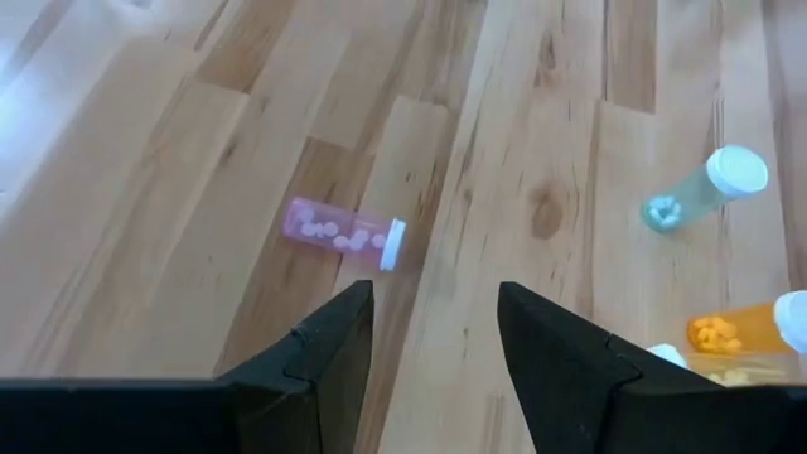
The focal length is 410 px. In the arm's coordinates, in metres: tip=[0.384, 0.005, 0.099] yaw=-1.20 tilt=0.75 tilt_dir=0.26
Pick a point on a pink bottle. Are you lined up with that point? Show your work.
Pink bottle: pixel (325, 226)
Where the gripper would land, going straight down: (406, 351)
Offset right in the picture ≈ -0.045 m
Offset up in the picture ≈ 0.066 m
Picture right, in the arm's axes = (cos(yaw), sin(yaw)) = (cos(-1.20), sin(-1.20)) = (0.362, -0.932)
Picture up, in the arm's axes = (-sin(yaw), cos(yaw)) = (0.932, 0.362)
Move = offset right × picture right + offset up × picture up = -0.045 × (0.362, -0.932) + 0.066 × (0.932, 0.362) = (0.045, 0.066) m
New position = tip + move = (0.384, 0.005) + (0.045, 0.066) = (0.429, 0.071) m
Distance to move = √(0.045² + 0.066²) = 0.080 m
Lined up (within 0.02 m)? 0.080 ≥ 0.02, so no
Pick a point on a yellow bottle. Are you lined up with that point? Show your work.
Yellow bottle: pixel (763, 328)
Where the gripper would land, going straight down: (406, 351)
Offset right in the picture ≈ 0.163 m
Offset up in the picture ≈ 0.006 m
Picture right, in the arm's axes = (cos(yaw), sin(yaw)) = (cos(-1.20), sin(-1.20)) = (0.362, -0.932)
Picture up, in the arm's axes = (-sin(yaw), cos(yaw)) = (0.932, 0.362)
Move = offset right × picture right + offset up × picture up = 0.163 × (0.362, -0.932) + 0.006 × (0.932, 0.362) = (0.065, -0.150) m
New position = tip + move = (0.384, 0.005) + (0.065, -0.150) = (0.449, -0.145) m
Distance to move = √(0.065² + (-0.150)²) = 0.163 m
Lined up (within 0.02 m)? 0.163 ≥ 0.02, so no
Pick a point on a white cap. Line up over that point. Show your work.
White cap: pixel (735, 164)
Where the gripper would land, going straight down: (406, 351)
Offset right in the picture ≈ 0.162 m
Offset up in the picture ≈ 0.085 m
Picture right, in the arm's axes = (cos(yaw), sin(yaw)) = (cos(-1.20), sin(-1.20)) = (0.362, -0.932)
Picture up, in the arm's axes = (-sin(yaw), cos(yaw)) = (0.932, 0.362)
Move = offset right × picture right + offset up × picture up = 0.162 × (0.362, -0.932) + 0.085 × (0.932, 0.362) = (0.138, -0.120) m
New position = tip + move = (0.384, 0.005) + (0.138, -0.120) = (0.522, -0.115) m
Distance to move = √(0.138² + (-0.120)²) = 0.183 m
Lined up to begin with (within 0.02 m)? 0.183 ≥ 0.02, so no
